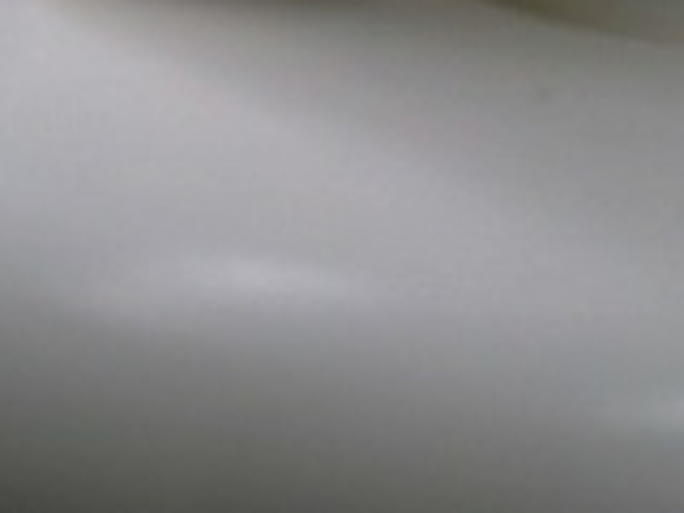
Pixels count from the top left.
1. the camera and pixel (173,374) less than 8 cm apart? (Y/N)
Y
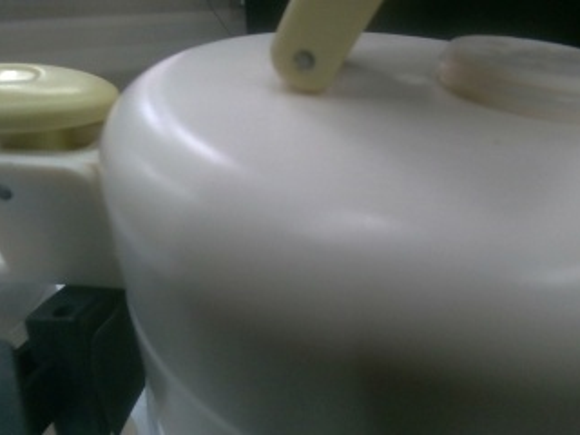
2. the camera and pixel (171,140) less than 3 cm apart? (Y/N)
N
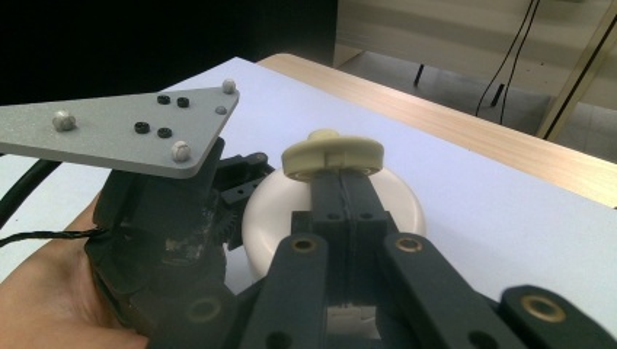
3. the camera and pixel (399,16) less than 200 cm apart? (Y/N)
Y
